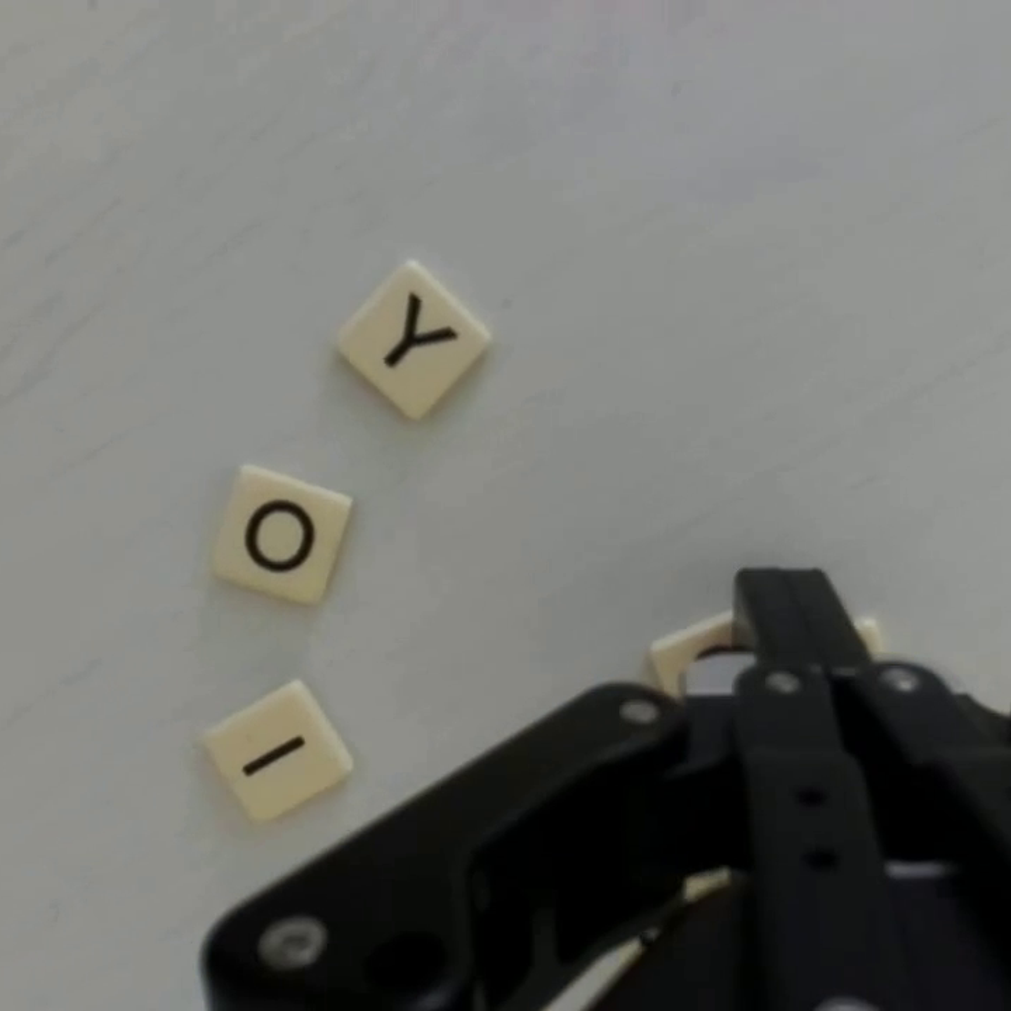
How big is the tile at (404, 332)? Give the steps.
True size ≈ 1.9 cm
Edge pixels: (369, 299), (457, 382)
Size in pixels = √((457 − 369)² + (382 − 299)²) = 121 px
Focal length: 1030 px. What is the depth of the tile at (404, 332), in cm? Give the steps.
Distance = focal length × true size ÷ size in pixels = 1030 × 1.9 ÷ 121 = 16.2 cm
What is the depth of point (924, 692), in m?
0.126
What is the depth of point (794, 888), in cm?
8.4
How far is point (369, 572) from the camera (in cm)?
17.2
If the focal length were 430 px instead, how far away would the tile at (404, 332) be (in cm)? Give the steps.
Distance = focal length × true size ÷ size in pixels = 430 × 1.9 ÷ 121 = 6.8 cm
